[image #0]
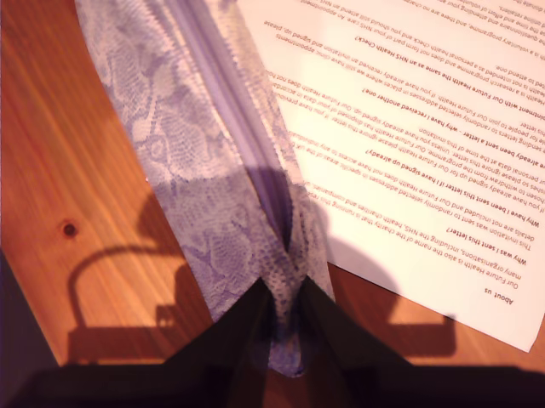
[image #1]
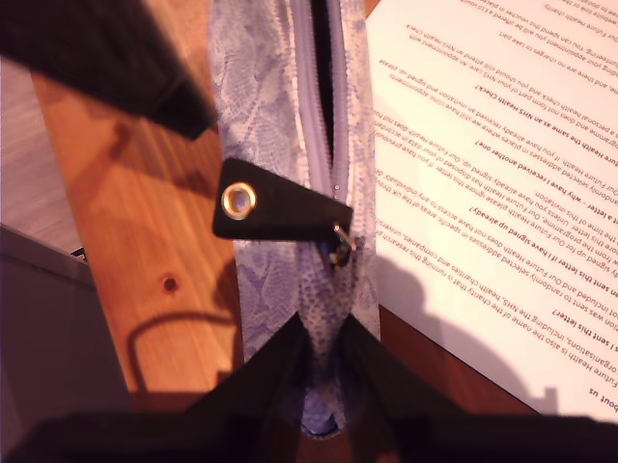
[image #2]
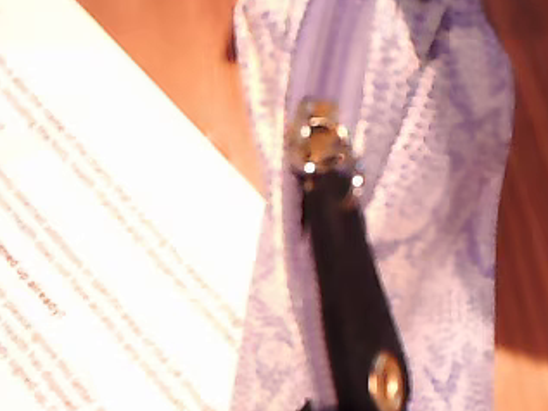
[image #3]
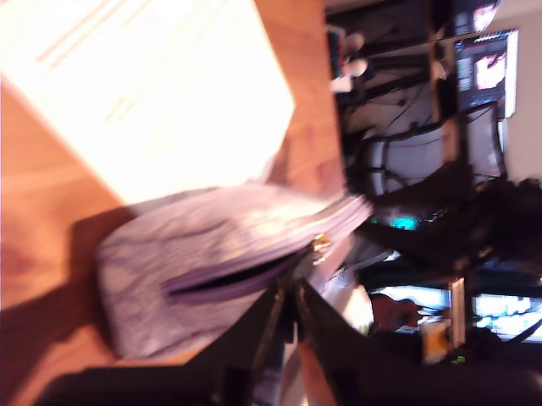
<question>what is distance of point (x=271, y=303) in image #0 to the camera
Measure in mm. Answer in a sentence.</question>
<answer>Relative to the camera, point (x=271, y=303) in image #0 sits at a depth of 113 millimeters.</answer>
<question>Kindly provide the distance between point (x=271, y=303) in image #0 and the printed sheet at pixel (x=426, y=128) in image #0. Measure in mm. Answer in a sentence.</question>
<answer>The actual distance between point (x=271, y=303) in image #0 and the printed sheet at pixel (x=426, y=128) in image #0 is close to 140 millimeters.</answer>
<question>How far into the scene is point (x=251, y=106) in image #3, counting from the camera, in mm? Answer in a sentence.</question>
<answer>The camera sees point (x=251, y=106) in image #3 at a depth of 298 millimeters.</answer>
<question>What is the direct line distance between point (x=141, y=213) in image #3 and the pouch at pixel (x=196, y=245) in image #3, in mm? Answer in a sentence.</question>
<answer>The distance separating point (x=141, y=213) in image #3 and the pouch at pixel (x=196, y=245) in image #3 is roughly 56 millimeters.</answer>
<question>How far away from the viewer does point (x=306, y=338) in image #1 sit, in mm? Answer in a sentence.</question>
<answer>The distance between the lens and point (x=306, y=338) in image #1 is 113 millimeters.</answer>
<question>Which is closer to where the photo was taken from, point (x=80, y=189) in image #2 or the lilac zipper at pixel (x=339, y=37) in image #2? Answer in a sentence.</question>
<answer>Checking point (x=80, y=189) in image #2 against the lilac zipper at pixel (x=339, y=37) in image #2, the one with less depth is the lilac zipper at pixel (x=339, y=37) in image #2.</answer>
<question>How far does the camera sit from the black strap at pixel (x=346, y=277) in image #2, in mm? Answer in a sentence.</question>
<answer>Along the camera's viewing axis, the black strap at pixel (x=346, y=277) in image #2 is 105 millimeters out.</answer>
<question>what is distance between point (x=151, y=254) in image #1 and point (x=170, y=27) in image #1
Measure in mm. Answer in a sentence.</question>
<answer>The direct distance between point (x=151, y=254) in image #1 and point (x=170, y=27) in image #1 works out to 129 millimeters.</answer>
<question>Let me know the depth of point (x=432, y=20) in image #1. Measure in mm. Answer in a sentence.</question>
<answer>The estimated depth of point (x=432, y=20) in image #1 from the camera is 230 millimeters.</answer>
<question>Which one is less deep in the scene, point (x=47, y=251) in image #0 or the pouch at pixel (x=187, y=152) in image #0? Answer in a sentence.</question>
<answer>Of the pouch at pixel (x=187, y=152) in image #0 and point (x=47, y=251) in image #0, the one nearer the lens is the pouch at pixel (x=187, y=152) in image #0.</answer>
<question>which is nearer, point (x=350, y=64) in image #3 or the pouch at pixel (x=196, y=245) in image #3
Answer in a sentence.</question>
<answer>The nearer to the camera, of point (x=350, y=64) in image #3 and the pouch at pixel (x=196, y=245) in image #3, is the pouch at pixel (x=196, y=245) in image #3.</answer>
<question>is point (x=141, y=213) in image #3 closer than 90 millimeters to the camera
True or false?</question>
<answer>false</answer>
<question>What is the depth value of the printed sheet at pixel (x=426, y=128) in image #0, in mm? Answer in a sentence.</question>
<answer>Along the camera's viewing axis, the printed sheet at pixel (x=426, y=128) in image #0 is 204 millimeters out.</answer>
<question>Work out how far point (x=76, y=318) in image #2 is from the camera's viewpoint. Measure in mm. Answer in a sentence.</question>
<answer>The camera is separated from point (x=76, y=318) in image #2 by 214 millimeters.</answer>
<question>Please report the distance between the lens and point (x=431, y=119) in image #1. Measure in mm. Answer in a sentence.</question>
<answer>The distance between the lens and point (x=431, y=119) in image #1 is 216 millimeters.</answer>
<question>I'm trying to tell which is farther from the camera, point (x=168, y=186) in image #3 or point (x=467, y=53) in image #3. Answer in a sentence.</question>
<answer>Of point (x=168, y=186) in image #3 and point (x=467, y=53) in image #3, the one farther from the camera is point (x=467, y=53) in image #3.</answer>
